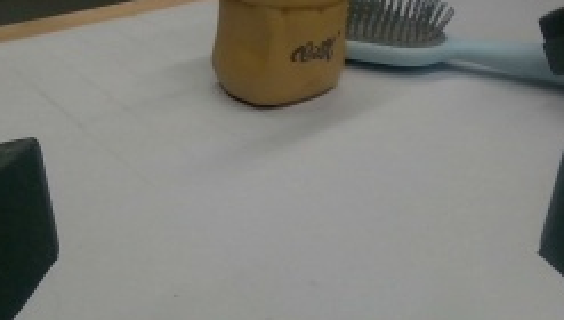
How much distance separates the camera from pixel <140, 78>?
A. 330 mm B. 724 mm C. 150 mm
A.

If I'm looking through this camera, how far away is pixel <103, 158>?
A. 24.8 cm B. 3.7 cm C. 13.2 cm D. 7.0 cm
A.

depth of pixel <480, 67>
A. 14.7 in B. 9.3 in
A.

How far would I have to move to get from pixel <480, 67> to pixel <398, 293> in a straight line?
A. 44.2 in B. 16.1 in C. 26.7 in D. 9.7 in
D.

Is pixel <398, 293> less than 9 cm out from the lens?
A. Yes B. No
B.

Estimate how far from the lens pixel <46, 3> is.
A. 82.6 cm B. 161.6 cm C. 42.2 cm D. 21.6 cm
B.

